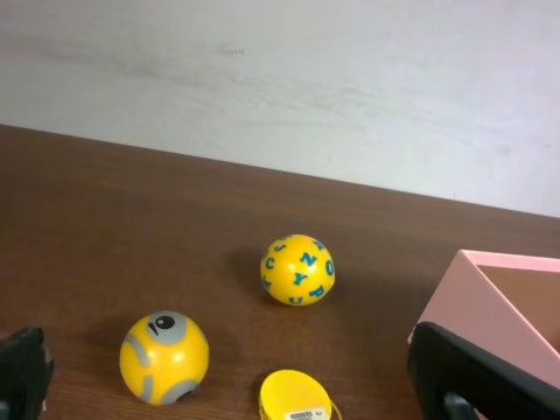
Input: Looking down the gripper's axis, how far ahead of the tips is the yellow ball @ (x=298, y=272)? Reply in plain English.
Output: 193 millimeters more.
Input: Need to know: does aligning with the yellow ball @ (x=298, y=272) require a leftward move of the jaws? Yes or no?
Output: No.
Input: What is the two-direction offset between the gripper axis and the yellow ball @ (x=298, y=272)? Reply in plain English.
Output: Move 54 millimeters right and 115 millimeters down.
